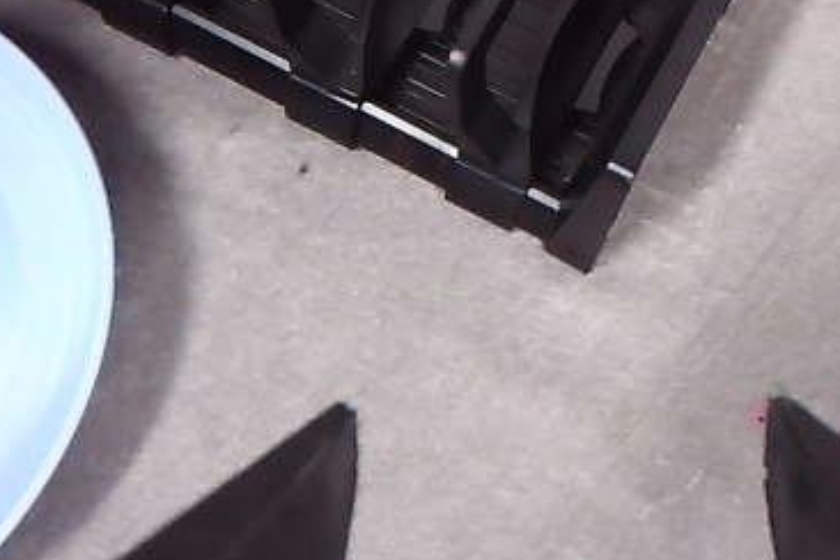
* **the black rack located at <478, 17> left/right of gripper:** Left
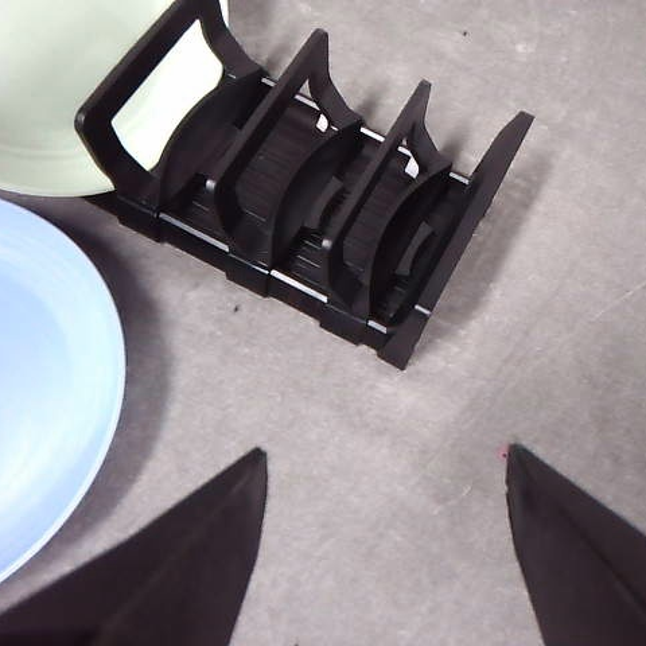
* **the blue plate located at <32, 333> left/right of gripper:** Left
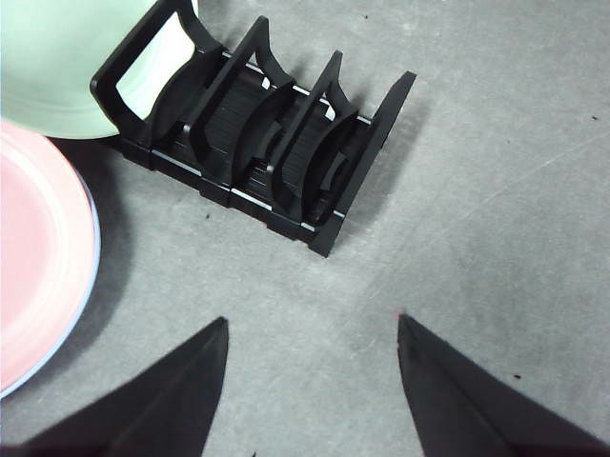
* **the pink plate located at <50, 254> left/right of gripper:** Left
